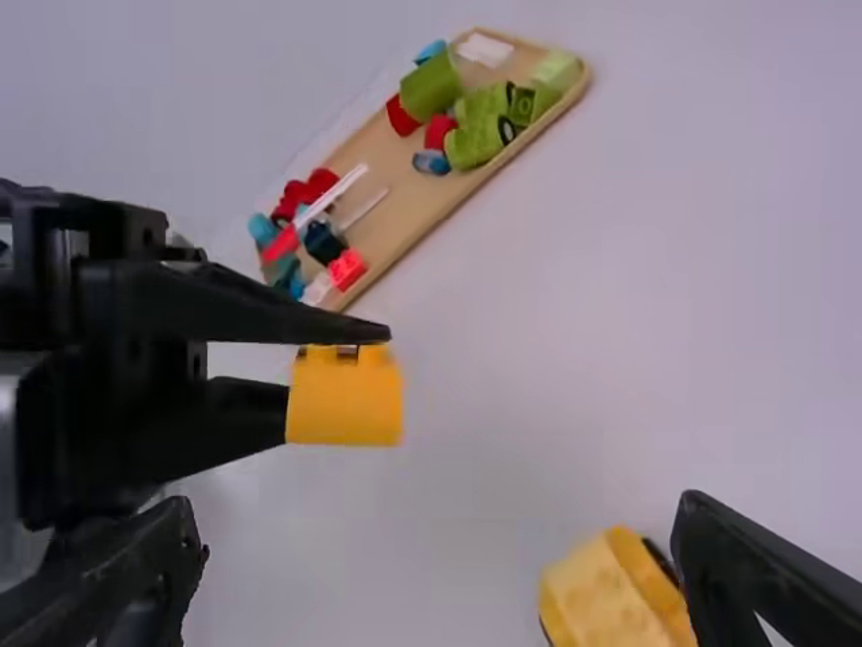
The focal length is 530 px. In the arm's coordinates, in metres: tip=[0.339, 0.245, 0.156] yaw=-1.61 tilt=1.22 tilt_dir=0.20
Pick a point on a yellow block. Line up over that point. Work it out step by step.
Yellow block: pixel (345, 391)
Spot straight below the gripper: below the picture
Offset right in the picture ≈ -0.037 m
Offset up in the picture ≈ 0.048 m
Picture right, in the arm's axes = (cos(yaw), sin(yaw)) = (cos(-1.61), sin(-1.61)) = (-0.039, -0.999)
Picture up, in the arm's axes = (-sin(yaw), cos(yaw)) = (0.999, -0.039)
Move = offset right * picture right + offset up * picture up = -0.037 * (-0.039, -0.999) + 0.048 * (0.999, -0.039) = (0.049, 0.035) m
Target = tip + move = (0.339, 0.245) + (0.049, 0.035) = (0.388, 0.280) m
Length of the move = sqrt(0.049^2 + 0.035^2) = 0.060 m
Lined up already (within 0.02 m)? 0.060 >= 0.02, so no
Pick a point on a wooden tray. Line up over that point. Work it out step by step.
Wooden tray: pixel (420, 201)
Spot straight below the gripper: below the picture
Offset right in the picture ≈ -0.128 m
Offset up in the picture ≈ 0.390 m
Picture right, in the arm's axes = (cos(yaw), sin(yaw)) = (cos(-1.61), sin(-1.61)) = (-0.039, -0.999)
Picture up, in the arm's axes = (-sin(yaw), cos(yaw)) = (0.999, -0.039)
Move = offset right * picture right + offset up * picture up = -0.128 * (-0.039, -0.999) + 0.390 * (0.999, -0.039) = (0.395, 0.113) m
Target = tip + move = (0.339, 0.245) + (0.395, 0.113) = (0.734, 0.358) m
Length of the move = sqrt(0.395^2 + 0.113^2) = 0.411 m
Lined up already (within 0.02 m)? 0.411 >= 0.02, so no
